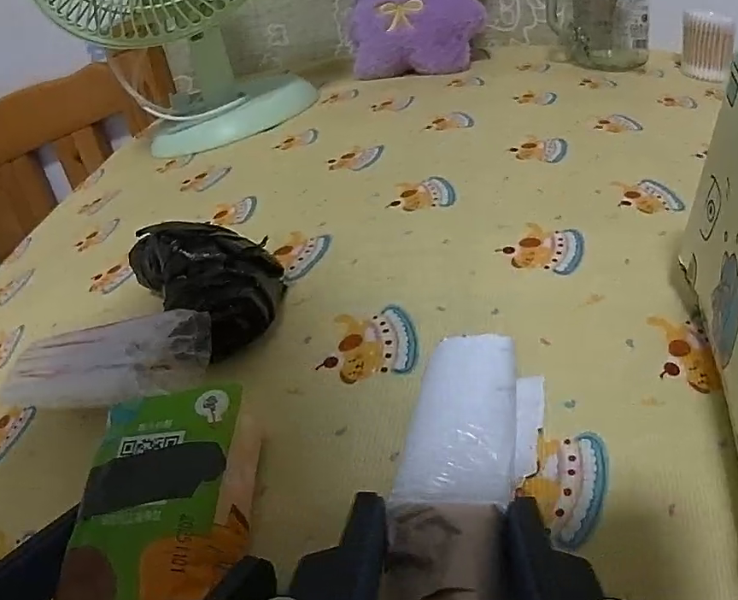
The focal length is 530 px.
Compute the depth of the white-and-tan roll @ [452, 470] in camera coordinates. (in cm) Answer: 11.7 centimeters.
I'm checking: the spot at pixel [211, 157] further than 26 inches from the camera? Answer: Nope.
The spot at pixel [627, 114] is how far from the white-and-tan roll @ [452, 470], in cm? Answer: 33.1 centimeters.
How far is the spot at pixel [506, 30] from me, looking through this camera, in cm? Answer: 54.7 centimeters.
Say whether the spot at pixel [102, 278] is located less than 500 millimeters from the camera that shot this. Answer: Yep.
